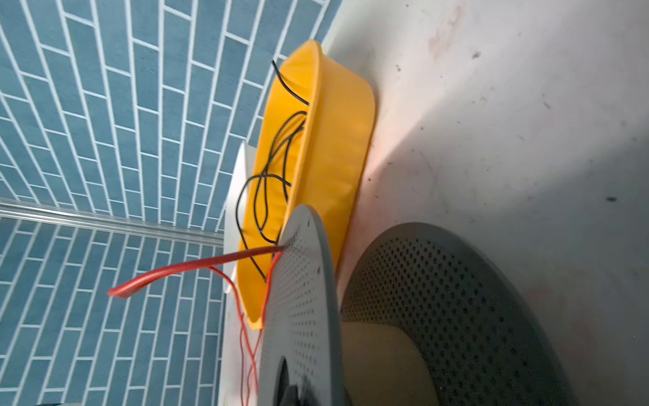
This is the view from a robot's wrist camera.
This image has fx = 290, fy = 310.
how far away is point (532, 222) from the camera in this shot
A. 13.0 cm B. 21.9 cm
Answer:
A. 13.0 cm
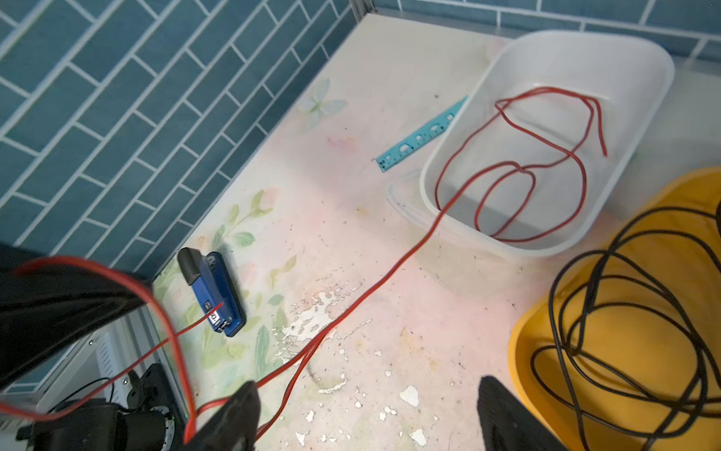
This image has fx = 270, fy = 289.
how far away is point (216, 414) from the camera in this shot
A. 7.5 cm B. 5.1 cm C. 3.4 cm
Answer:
A. 7.5 cm
